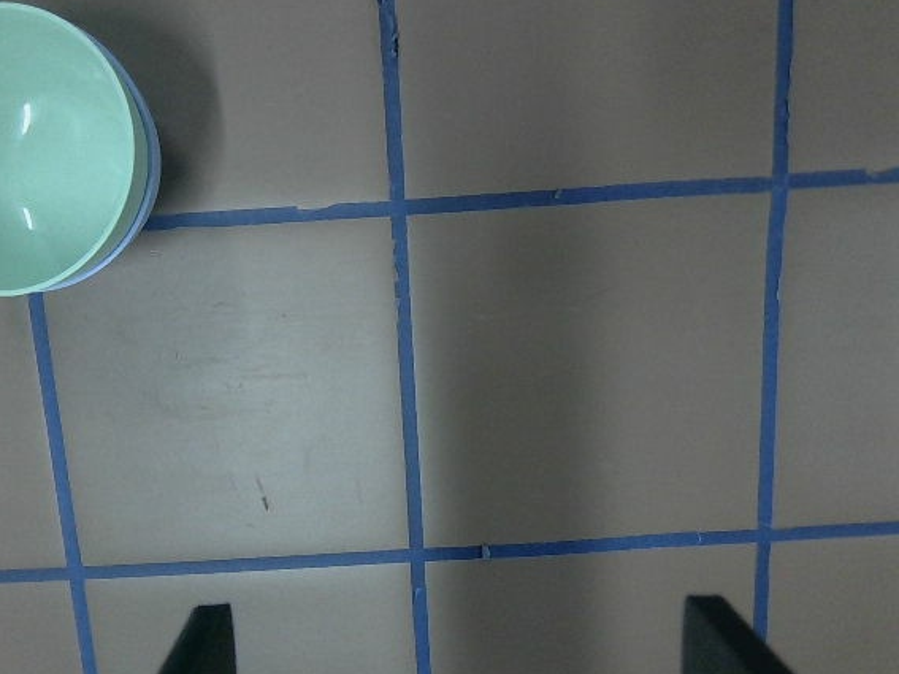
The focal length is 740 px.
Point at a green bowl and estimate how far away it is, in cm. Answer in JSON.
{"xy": [16, 140], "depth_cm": 44.3}
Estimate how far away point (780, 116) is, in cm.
45.0
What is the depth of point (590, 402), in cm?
48.8
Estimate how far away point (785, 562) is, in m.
0.508
